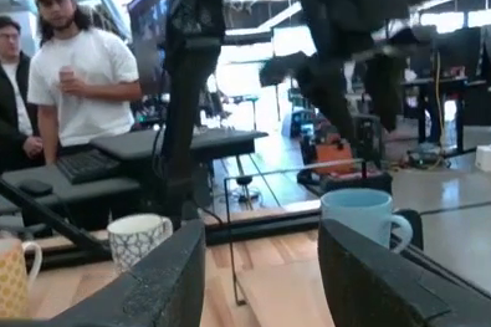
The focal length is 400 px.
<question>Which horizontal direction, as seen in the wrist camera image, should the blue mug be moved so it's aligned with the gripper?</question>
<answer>left</answer>
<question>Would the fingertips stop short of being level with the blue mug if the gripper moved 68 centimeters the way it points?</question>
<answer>no</answer>
